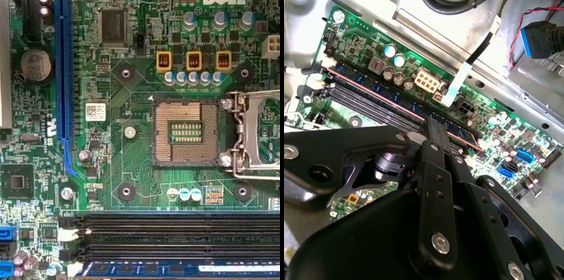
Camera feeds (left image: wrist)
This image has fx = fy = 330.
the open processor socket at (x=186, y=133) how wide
4.0 centimetres
